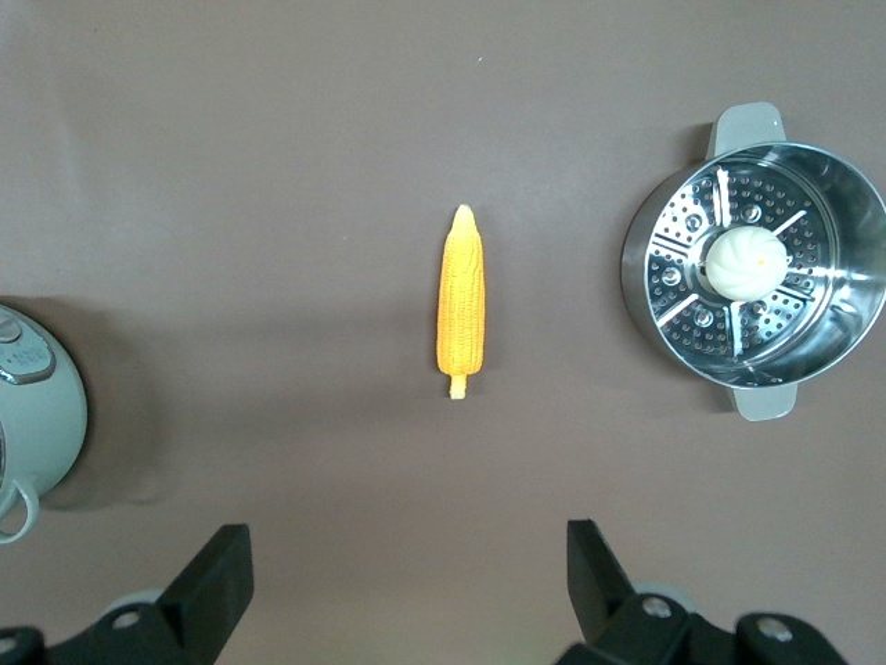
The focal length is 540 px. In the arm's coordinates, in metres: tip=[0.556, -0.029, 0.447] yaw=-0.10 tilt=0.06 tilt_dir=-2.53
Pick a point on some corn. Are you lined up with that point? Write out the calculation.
Corn: pixel (460, 308)
Where the gripper would land: (450, 330)
Offset right in the image ≈ 0.010 m
Offset up in the image ≈ 0.024 m
Image right, in the arm's axes = (cos(yaw), sin(yaw)) = (cos(-0.10), sin(-0.10)) = (0.995, -0.100)
Image up, in the arm's axes = (-sin(yaw), cos(yaw)) = (0.100, 0.995)
Move = offset right × image right + offset up × image up = 0.010 × (0.995, -0.100) + 0.024 × (0.100, 0.995) = (0.012, 0.023) m
New position = tip + move = (0.556, -0.029) + (0.012, 0.023) = (0.568, -0.006) m
Distance to move = √(0.012² + 0.023²) = 0.026 m
Lined up (within 0.02 m)? 0.026 ≥ 0.02, so no
